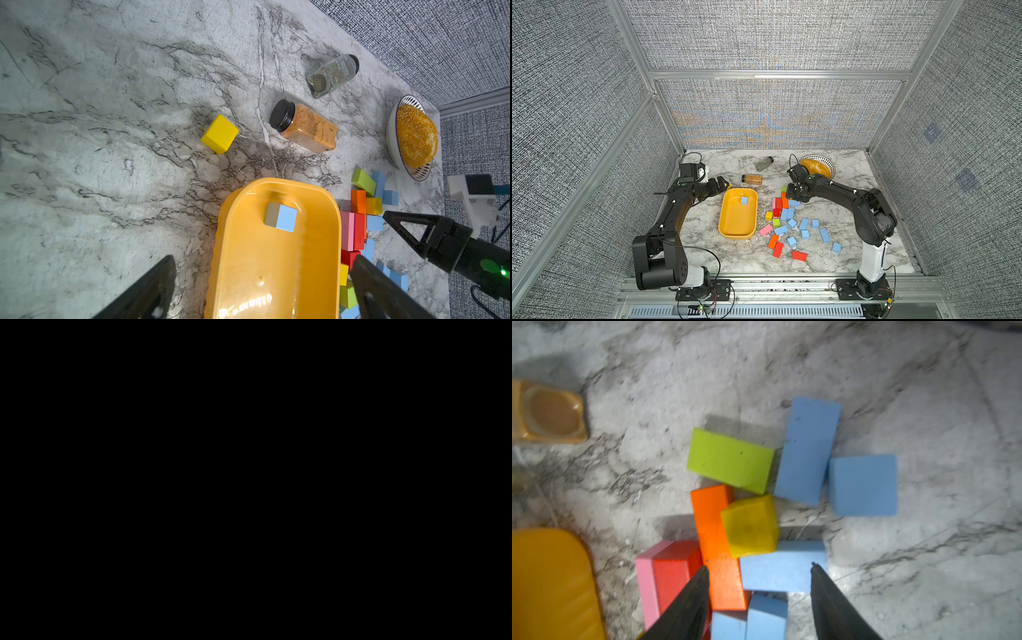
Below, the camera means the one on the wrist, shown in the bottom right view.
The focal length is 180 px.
The blue cube at x=863, y=485 sits seven centimetres from the gripper's fingertips.
Laterally, the green brick at x=730, y=461 lies away from the gripper tips by two centimetres to the left.
Of the orange brick at x=716, y=547 and the yellow cube at x=750, y=525, the manipulator's fingertips sit nearer to the yellow cube.
